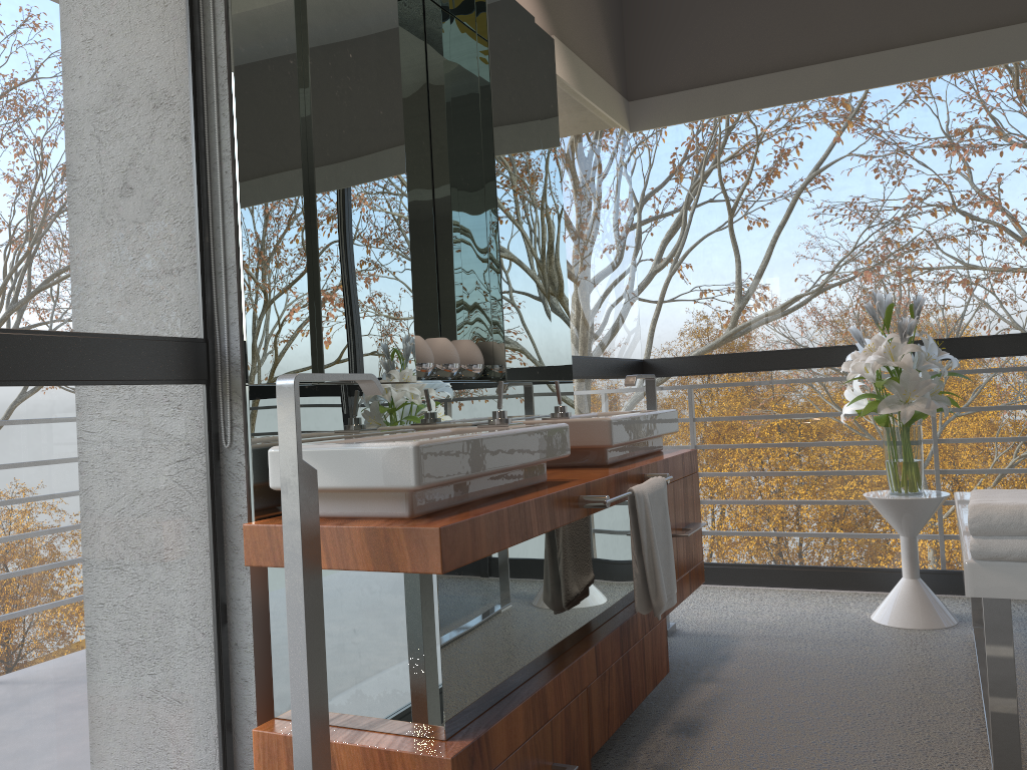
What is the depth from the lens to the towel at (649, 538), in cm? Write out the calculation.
Opposite edges: (648, 478), (659, 619)
Real size across the line of sight ≈ 38.4 cm
Size in the image = sqrt((659 - 648)^2 + (619 - 478)^2) = 141 px
Focal length ≈ 890 px
Distance = focal length * real size / size in the image = 890 * 38.4 / 141 = 242.4 cm
